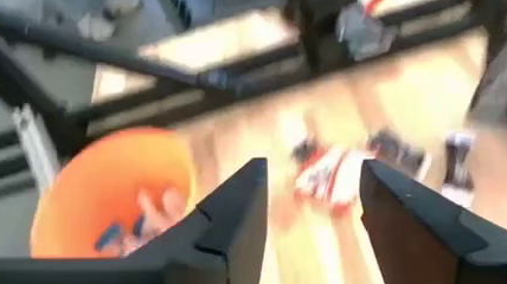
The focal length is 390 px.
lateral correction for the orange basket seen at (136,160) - left
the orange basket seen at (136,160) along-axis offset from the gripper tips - 0.256 m
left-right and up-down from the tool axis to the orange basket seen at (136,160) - left: 0.166 m / down: 0.126 m
